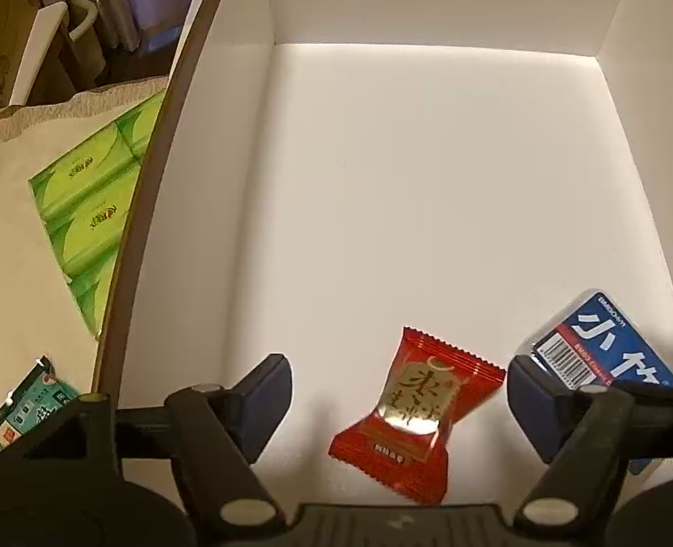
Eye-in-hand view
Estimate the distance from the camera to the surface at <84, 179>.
52.9 centimetres or so.
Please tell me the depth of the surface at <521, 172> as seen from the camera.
Somewhere near 28.3 centimetres.
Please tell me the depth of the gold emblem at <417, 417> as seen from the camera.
Around 20.1 centimetres.
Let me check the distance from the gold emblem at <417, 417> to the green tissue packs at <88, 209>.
About 44.9 centimetres apart.
